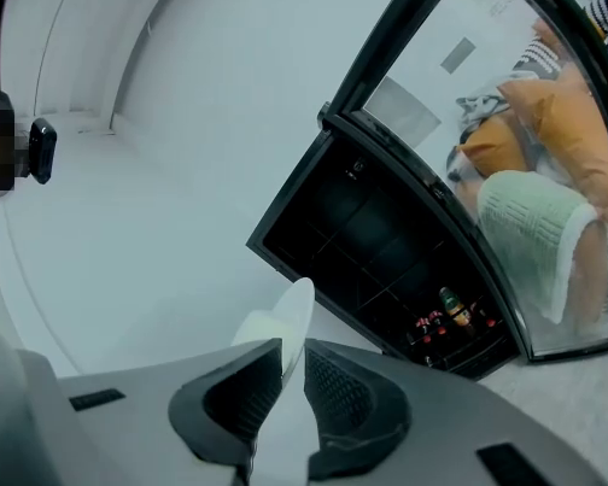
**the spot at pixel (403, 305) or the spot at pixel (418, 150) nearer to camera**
The spot at pixel (418, 150) is in front.

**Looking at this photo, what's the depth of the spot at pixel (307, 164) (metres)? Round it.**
The depth is 0.35 meters.

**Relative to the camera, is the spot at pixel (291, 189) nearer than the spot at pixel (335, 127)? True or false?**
false

